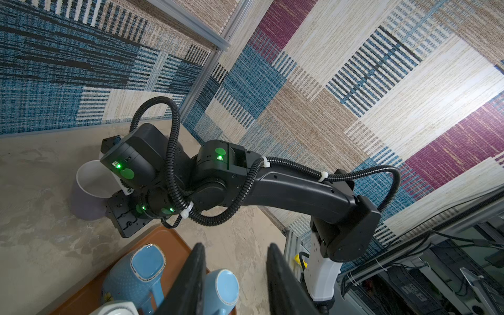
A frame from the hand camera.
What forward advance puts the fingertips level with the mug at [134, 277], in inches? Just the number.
3.8
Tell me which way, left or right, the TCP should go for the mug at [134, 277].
left
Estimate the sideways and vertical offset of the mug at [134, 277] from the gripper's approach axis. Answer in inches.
6.2 to the left, then 7.3 down
